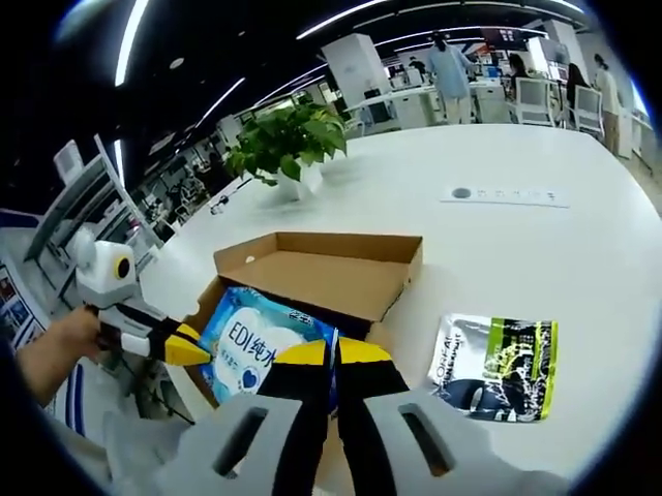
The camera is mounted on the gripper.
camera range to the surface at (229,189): 1414 millimetres
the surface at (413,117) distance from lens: 2470 millimetres
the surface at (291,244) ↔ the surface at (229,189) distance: 1250 millimetres
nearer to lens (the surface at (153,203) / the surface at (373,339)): the surface at (373,339)
